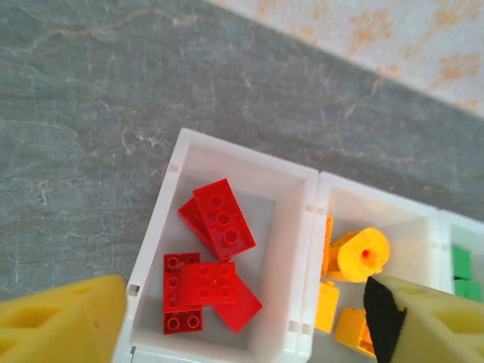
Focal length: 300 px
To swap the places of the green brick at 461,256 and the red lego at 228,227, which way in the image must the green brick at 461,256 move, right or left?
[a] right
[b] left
[b] left
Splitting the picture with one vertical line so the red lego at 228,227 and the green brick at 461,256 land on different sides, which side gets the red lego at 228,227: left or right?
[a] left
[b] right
[a] left
